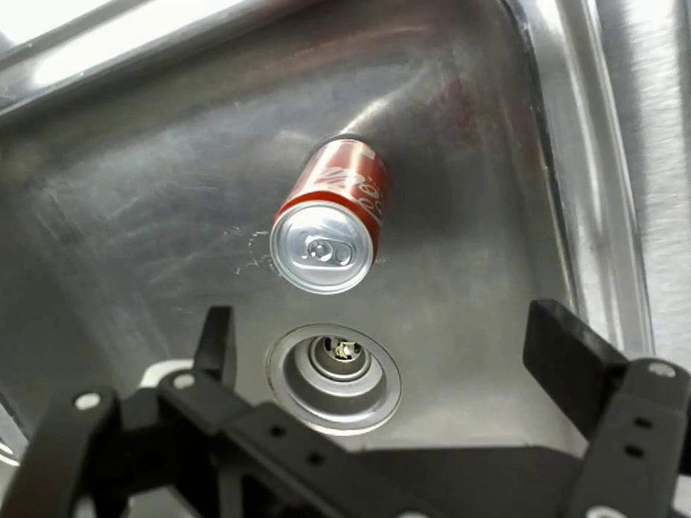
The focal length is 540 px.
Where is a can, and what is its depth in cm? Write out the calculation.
Location: (328, 220)
Edge pixels: (284, 202), (380, 228)
Span in pixels = sqrt((380 - 284)^2 + (228 - 202)^2) = 99 px
Physical span ≈ 5.0 cm
Distance from the camera = focal length * physical span / span in pixels = 540 * 5.0 / 99 = 27.3 cm
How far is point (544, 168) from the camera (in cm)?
22.0
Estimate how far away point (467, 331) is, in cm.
40.1
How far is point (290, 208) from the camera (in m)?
0.273
